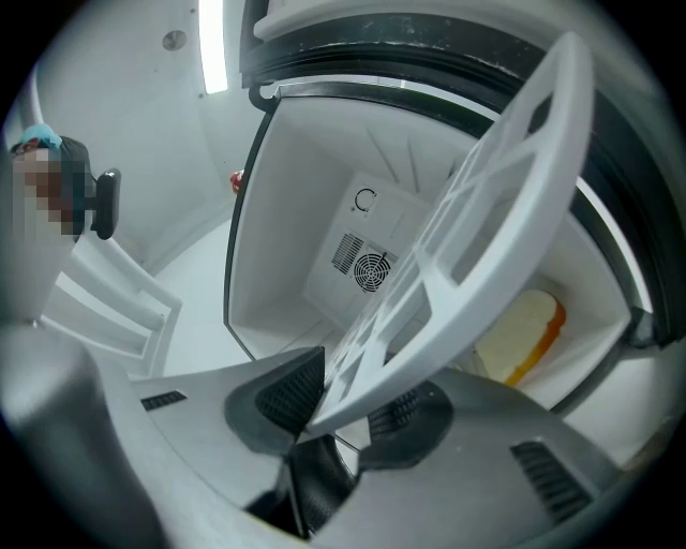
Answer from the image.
pixel (313, 327) z-depth - 36.3cm
pixel (367, 267) range from camera - 33.1cm
pixel (338, 144)–pixel (367, 267) distance - 22.6cm
